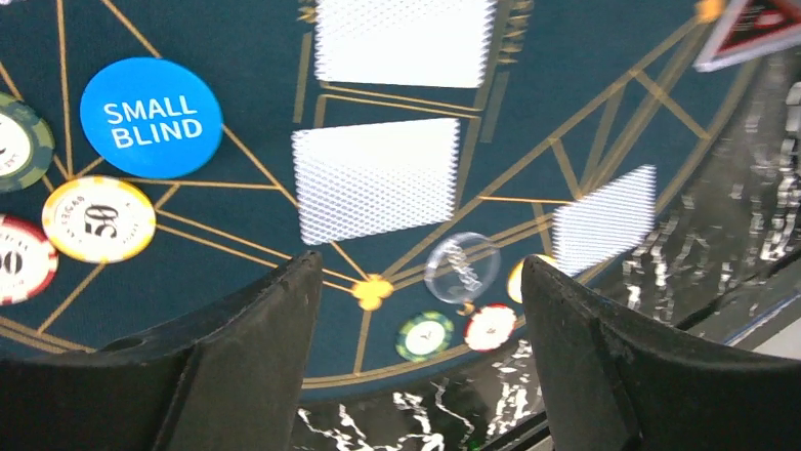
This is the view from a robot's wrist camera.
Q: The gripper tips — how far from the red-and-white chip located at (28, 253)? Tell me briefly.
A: roughly 16.8 cm
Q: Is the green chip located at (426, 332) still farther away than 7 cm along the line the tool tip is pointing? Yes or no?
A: No.
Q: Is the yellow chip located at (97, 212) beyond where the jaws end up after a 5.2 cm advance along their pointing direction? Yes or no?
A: No.
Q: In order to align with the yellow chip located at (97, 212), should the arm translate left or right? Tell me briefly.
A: Left, I think.
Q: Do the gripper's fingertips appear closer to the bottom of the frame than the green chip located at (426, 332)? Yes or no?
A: No.
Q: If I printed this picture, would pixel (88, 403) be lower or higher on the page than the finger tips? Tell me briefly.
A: In the picture, pixel (88, 403) appears lower than the finger tips.
